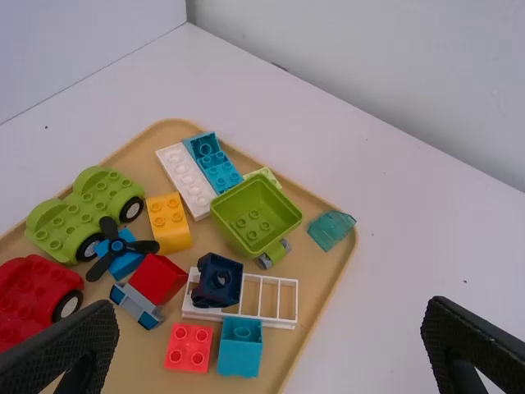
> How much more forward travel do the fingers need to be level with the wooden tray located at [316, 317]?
14.2cm from the fingertips.
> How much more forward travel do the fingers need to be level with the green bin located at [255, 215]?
20.5cm from the fingertips.
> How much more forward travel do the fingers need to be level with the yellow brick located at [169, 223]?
18.6cm from the fingertips.
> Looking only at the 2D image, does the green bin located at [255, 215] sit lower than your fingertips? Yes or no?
No.
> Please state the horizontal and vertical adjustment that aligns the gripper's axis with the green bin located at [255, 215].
The sideways and vertical offset from the gripper's axis to the green bin located at [255, 215] is 1.4cm to the left and 7.9cm down.
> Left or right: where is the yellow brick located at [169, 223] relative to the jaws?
Confirmed: left.
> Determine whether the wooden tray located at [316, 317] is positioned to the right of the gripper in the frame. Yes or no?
yes
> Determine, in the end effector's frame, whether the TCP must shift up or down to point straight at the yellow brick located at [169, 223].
For pointing at the yellow brick located at [169, 223], the required vertical shift in the gripper's frame is down.
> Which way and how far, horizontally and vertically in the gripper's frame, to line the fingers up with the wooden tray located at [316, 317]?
In the tool frame, pointing the fingers straight at the wooden tray located at [316, 317] calls for a shift of 4.2cm to the right and 14.9cm down.
